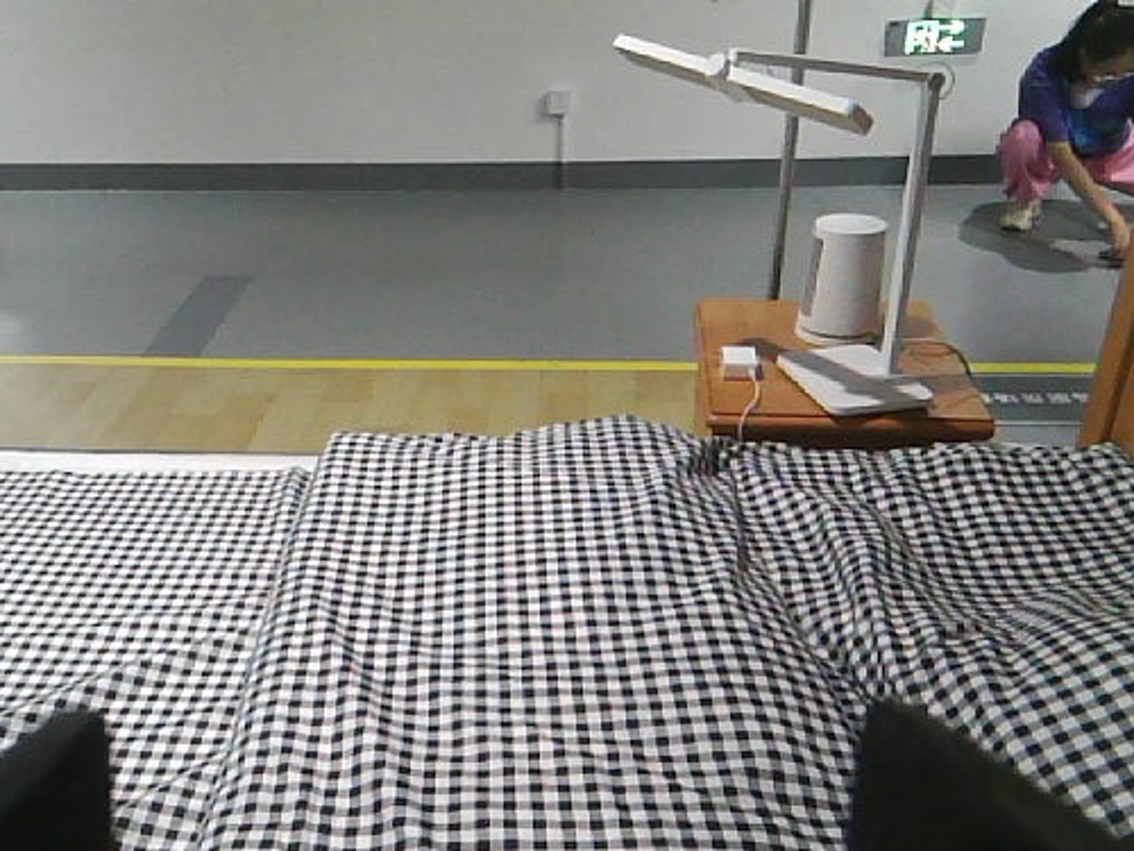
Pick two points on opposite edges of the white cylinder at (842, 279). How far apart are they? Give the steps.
Physical span ≈ 19.7 cm
Edges: (837, 338), (848, 214)
Span in the image = √((848 - 837)² + (338 - 214)²) = 124 px
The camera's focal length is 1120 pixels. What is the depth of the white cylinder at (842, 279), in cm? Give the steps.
Depth = focal length · physical span / span in the image = 1120 · 19.7 / 124 = 177.9 cm
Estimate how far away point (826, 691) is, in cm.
99.3
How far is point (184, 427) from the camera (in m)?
2.86
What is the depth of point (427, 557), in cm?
118.4
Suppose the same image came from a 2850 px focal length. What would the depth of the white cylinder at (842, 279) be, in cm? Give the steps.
Depth = focal length · physical span / span in the image = 2850 · 19.7 / 124 = 452.8 cm
